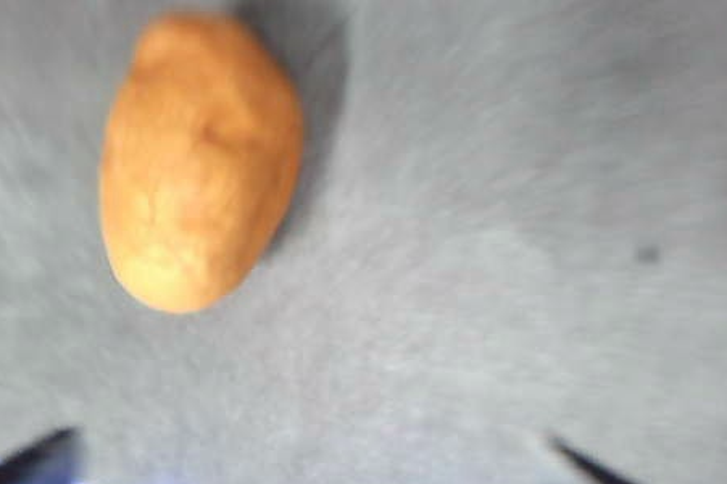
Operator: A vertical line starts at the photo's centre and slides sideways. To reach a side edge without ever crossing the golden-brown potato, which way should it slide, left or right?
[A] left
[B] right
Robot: B
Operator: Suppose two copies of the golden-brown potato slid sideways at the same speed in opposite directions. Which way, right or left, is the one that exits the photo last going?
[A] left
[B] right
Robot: B
